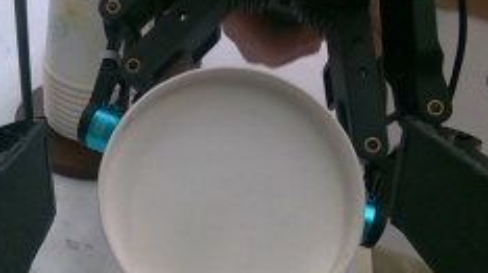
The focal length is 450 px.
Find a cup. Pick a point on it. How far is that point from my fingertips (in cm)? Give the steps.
Where the fingertips would meet: pixel (220, 169), depth ≈ 11.4 cm
Cup: pixel (232, 192), depth ≈ 9.0 cm
Ahead = object depth - fingertip depth = 9.0 - 11.4 = -2.4 cm
Right of the fingertips ≈ 0.0 cm
Down from the fingertips ≈ 0.3 cm
Distance = sqrt(ahead^2 + right^2 + down^2) = sqrt((-2.4)^2 + 0.0^2 + 0.3^2) = 2.4 cm
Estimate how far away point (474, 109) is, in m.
1.599
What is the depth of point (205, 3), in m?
0.147
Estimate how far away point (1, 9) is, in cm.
45.9
